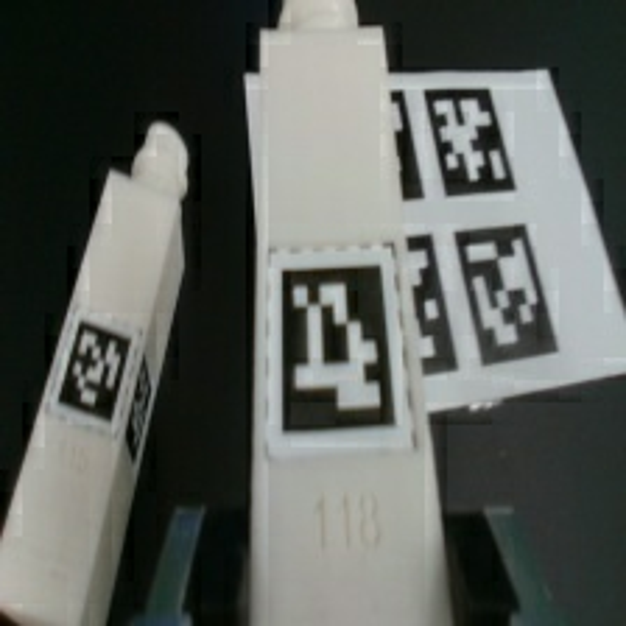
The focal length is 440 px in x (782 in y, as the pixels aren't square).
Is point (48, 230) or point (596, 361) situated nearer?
point (48, 230)

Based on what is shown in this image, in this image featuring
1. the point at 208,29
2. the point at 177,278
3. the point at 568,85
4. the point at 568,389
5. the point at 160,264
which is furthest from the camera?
the point at 568,85

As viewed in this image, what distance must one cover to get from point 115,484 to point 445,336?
16.3 cm

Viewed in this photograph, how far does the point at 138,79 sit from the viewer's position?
25.7cm

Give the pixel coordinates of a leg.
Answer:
(331, 308)

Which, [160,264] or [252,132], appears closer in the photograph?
[160,264]

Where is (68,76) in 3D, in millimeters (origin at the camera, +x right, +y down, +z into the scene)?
(-141, -74, 251)

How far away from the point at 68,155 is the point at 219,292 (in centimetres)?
9.3

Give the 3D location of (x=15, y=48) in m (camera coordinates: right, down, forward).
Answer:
(-0.172, -0.083, 0.251)

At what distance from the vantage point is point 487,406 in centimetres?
22.9

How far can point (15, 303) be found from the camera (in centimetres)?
20.8

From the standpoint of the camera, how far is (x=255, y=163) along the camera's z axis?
25.3 centimetres

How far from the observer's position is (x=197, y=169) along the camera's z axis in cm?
24.4

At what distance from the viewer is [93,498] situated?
156 mm

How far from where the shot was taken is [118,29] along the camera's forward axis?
26.7 centimetres

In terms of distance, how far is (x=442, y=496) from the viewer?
21.1 centimetres

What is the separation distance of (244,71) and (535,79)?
20.1 centimetres
